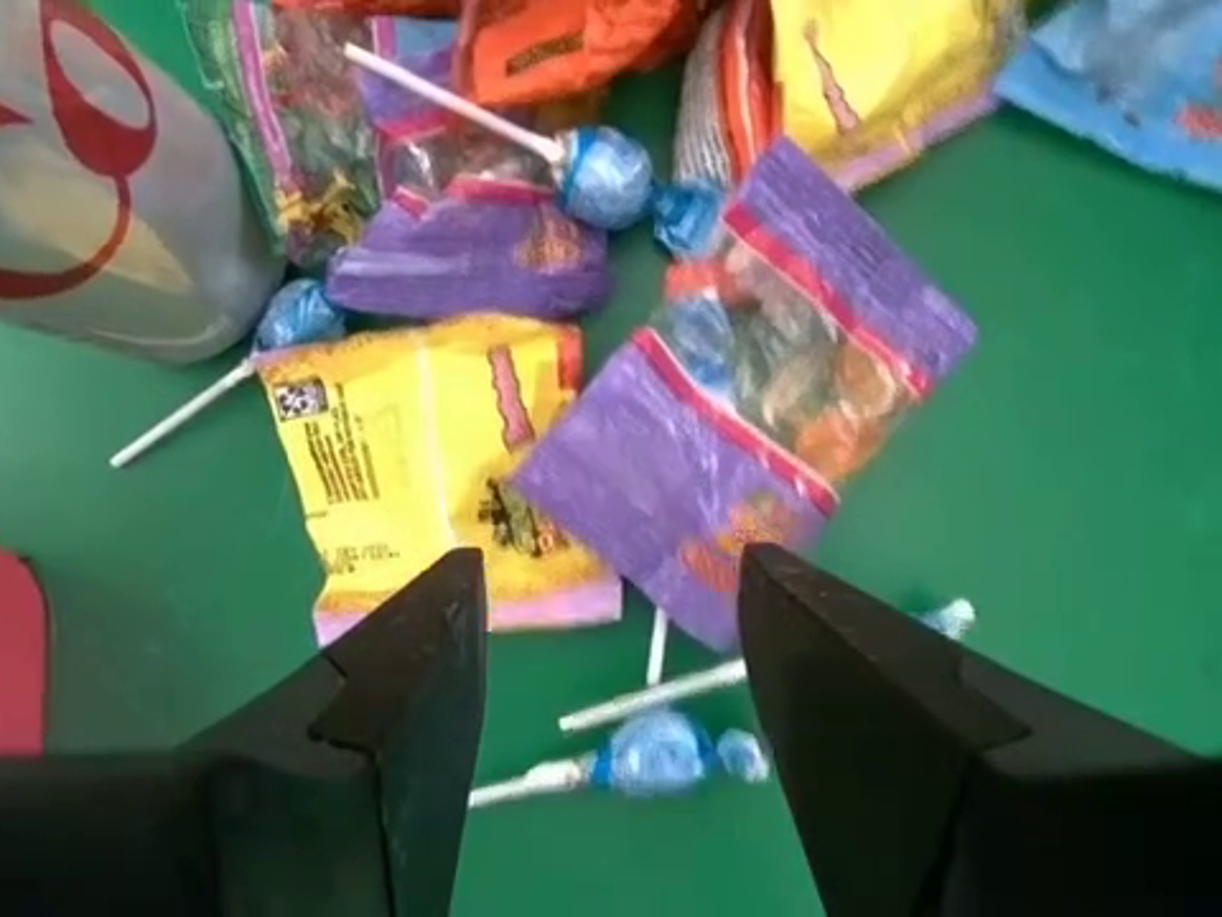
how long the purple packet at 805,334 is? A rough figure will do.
10 cm.

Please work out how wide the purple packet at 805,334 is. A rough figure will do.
6 cm.

